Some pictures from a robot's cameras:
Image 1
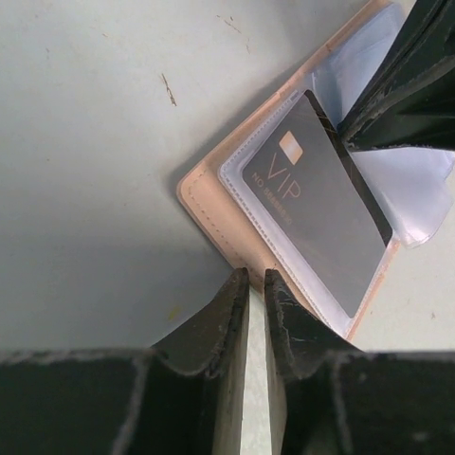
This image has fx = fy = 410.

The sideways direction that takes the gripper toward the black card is right.
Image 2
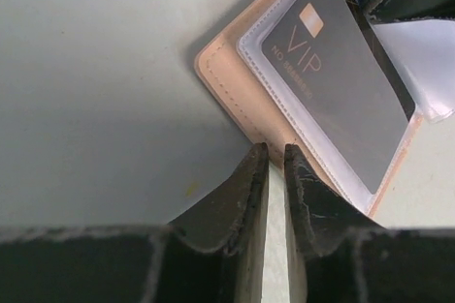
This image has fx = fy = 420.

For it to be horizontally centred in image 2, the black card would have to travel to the left.
